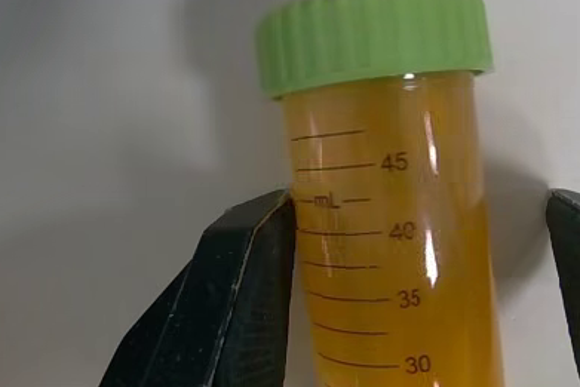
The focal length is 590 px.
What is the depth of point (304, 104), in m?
0.091
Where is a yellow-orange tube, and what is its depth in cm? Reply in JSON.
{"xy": [392, 294], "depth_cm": 8.8}
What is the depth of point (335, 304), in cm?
9.3
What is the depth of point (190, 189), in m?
0.109
